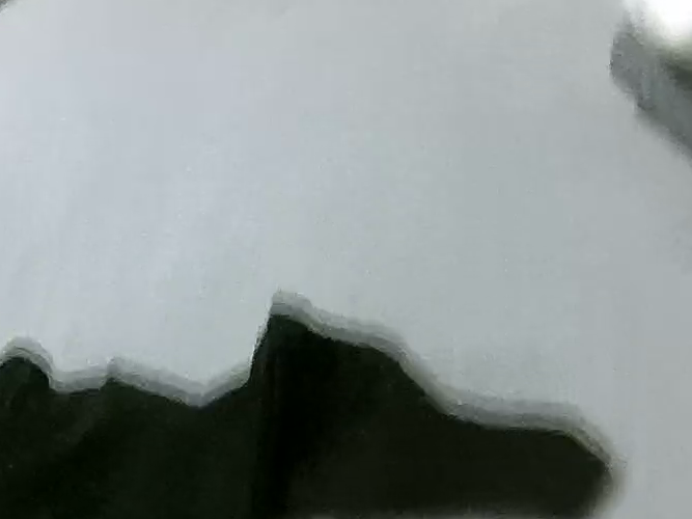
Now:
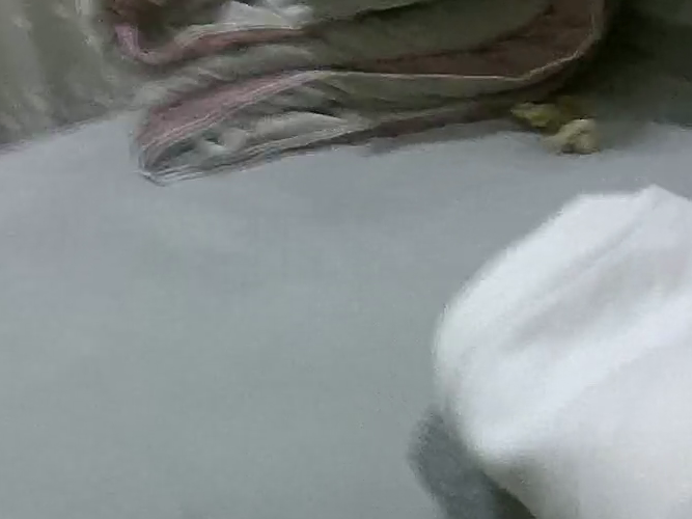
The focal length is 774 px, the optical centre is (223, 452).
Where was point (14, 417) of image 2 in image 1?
[253, 135]
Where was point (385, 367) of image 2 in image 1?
[547, 28]
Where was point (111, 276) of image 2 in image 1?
[266, 21]
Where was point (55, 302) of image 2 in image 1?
[227, 53]
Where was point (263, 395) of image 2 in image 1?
[461, 66]
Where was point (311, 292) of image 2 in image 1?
out of view
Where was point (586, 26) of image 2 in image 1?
out of view
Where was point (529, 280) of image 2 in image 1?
out of view
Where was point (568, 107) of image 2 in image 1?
out of view
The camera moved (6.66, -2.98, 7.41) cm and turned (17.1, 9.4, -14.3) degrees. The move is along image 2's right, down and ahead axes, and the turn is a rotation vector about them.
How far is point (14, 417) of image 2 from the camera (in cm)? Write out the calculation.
In image 1: (253, 135)
Lens distortion: too large to triangulate
Depth by eye ≈ 32.1 cm
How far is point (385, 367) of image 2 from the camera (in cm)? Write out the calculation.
In image 1: (547, 28)
Lens distortion: too large to triangulate
Depth by eye ≈ 27.8 cm
